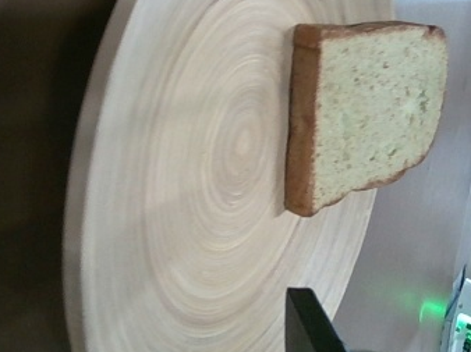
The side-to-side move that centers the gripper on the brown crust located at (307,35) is 0.091 meters right.
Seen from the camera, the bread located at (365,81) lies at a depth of 0.330 meters.
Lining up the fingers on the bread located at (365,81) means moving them 0.133 meters right and 0.058 meters up.
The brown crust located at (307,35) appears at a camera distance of 0.305 meters.
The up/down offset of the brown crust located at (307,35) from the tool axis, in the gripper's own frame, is 0.085 meters up.
